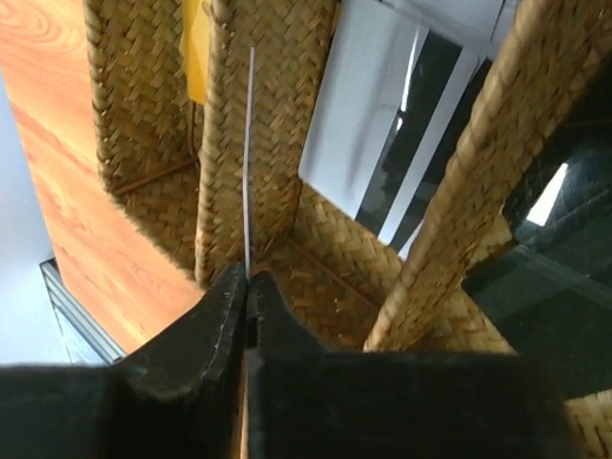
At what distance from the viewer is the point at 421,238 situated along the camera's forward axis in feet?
0.42

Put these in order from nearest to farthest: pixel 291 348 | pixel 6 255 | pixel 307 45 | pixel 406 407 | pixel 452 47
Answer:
pixel 406 407
pixel 291 348
pixel 452 47
pixel 307 45
pixel 6 255

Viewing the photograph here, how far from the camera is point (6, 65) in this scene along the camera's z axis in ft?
1.54

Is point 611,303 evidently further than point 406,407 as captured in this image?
Yes

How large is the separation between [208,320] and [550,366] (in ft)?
0.45

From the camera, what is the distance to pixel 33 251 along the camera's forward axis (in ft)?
2.23

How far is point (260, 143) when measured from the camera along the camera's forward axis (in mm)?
199

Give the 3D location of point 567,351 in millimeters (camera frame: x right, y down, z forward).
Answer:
(87, 40, 176)

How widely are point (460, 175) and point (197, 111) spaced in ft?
0.62

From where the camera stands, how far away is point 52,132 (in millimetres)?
457

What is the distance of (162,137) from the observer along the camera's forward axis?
269 millimetres

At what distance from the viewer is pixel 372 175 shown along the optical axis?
20.1cm

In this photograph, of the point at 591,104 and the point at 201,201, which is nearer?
the point at 591,104

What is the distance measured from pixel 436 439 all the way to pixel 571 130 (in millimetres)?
141

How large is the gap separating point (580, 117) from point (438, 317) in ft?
0.34

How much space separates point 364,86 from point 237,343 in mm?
123

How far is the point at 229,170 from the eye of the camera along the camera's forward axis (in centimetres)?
19.5

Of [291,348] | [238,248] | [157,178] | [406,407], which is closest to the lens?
[406,407]

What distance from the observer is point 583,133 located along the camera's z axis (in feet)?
0.48

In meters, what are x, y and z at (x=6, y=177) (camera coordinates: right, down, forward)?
(-0.374, -0.065, 0.602)

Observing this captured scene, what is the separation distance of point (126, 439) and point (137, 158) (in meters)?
0.24

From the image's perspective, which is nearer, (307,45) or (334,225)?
(307,45)

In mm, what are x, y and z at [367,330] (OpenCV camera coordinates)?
(27, 45, 231)
